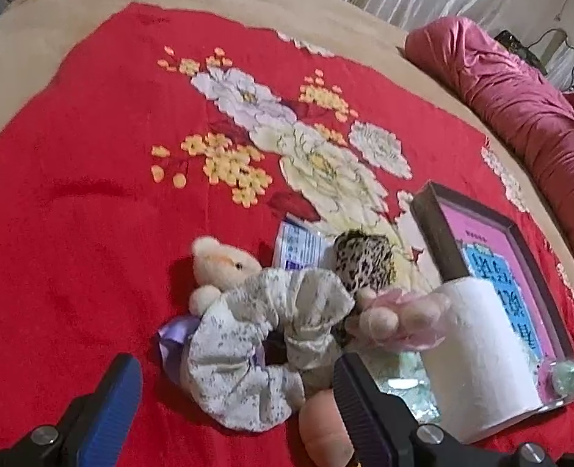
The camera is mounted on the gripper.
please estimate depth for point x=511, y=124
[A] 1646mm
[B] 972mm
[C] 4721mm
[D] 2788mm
B
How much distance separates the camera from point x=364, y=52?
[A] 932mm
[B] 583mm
A
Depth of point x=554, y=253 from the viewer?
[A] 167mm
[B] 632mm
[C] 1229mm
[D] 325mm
B
